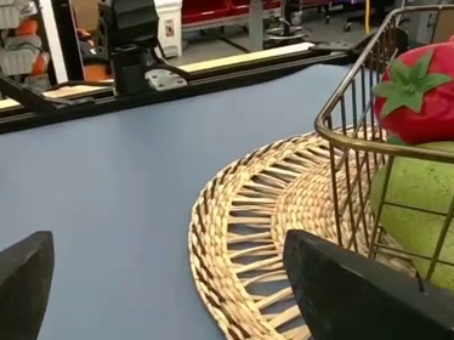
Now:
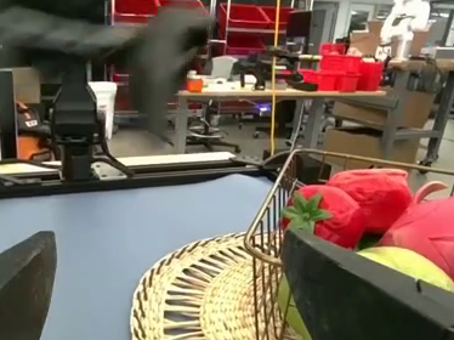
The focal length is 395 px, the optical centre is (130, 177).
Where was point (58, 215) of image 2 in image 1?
[114, 134]
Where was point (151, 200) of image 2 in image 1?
[215, 106]
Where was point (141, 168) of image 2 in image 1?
[205, 72]
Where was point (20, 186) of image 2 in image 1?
[72, 107]
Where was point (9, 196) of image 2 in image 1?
[63, 119]
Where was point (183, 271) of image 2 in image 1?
[252, 178]
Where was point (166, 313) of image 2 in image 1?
[231, 226]
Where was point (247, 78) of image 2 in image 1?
out of view
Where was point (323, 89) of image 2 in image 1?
out of view
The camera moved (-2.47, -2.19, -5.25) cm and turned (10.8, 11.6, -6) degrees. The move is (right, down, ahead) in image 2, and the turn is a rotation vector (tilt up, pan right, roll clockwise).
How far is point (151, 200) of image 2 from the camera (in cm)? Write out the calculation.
Same point in image 1: (215, 106)
Lens distortion: small
Corrected for the turn = (215, 106) rotated by (-10.8, -11.6, 6) degrees = (136, 187)
Parallax in x = 136 - 151 = -15 px
Pixels from centre = 136 - 130 = 6 px
Depth = (focal length · move right - pixels from centre · move ahead) / parallax = (395 · (-2.47) - 6 · (-5.25)) / (-15) = (-975.65 - (-31.5)) / (-15) = -944.15 / (-15) = 62.9 cm
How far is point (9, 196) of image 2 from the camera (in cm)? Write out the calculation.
Same point in image 1: (63, 119)
Lens distortion: small
Corrected for the turn = (63, 119) rotated by (-10.8, -11.6, 6) degrees = (-19, 182)
Parallax in x = -19 - 9 = -28 px
Pixels from centre = -19 - 130 = -149 px
Depth = (focal length · move right - pixels from centre · move ahead) / parallax = (395 · (-2.47) - (-149) · (-5.25)) / (-28) = (-975.65 - 782.25) / (-28) = -1757.9 / (-28) = 62.8 cm
